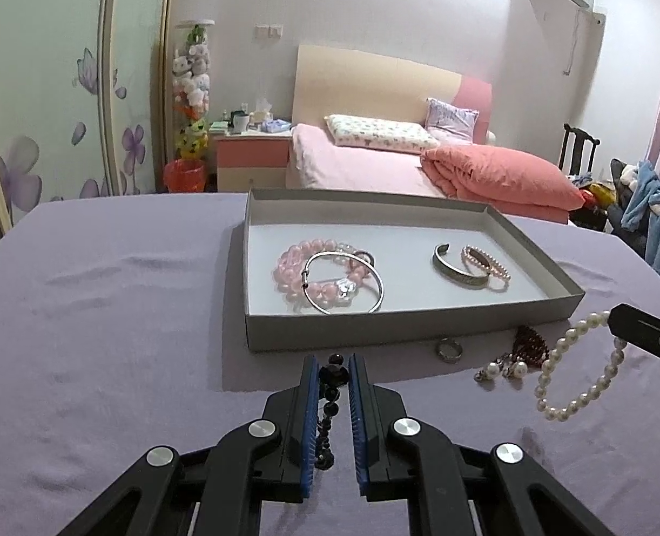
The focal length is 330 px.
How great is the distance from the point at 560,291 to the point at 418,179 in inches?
50.77

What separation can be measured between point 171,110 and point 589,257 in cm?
219.0

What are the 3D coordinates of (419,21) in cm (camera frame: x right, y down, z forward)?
(61.1, -171.5, 177.9)

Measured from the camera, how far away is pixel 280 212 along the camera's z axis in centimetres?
36.8

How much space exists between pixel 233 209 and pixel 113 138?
1.263m

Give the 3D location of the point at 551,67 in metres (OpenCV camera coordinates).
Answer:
(1.911, -1.771, 2.023)

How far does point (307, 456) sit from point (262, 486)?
14 mm

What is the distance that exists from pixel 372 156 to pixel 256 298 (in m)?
1.555

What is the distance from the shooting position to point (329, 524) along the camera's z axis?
5.06 inches

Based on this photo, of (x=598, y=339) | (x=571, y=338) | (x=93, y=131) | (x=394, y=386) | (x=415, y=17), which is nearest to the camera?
(x=571, y=338)

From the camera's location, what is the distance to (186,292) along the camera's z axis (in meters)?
0.255

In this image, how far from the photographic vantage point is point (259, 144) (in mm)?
1815

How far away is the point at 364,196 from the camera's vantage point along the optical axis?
38.9 centimetres

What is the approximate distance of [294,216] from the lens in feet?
1.219

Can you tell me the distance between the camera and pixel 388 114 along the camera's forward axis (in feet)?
6.837

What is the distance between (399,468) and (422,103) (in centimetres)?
242.0

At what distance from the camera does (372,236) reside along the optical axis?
36.7 centimetres

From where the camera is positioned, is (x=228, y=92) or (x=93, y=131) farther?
(x=228, y=92)

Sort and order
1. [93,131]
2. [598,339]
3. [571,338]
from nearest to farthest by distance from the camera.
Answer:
[571,338]
[598,339]
[93,131]

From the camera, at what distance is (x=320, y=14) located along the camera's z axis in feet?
5.545

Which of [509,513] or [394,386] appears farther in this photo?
[394,386]

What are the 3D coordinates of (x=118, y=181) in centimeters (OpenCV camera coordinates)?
(-98.2, -41.0, 128.9)

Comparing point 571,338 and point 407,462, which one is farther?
point 571,338
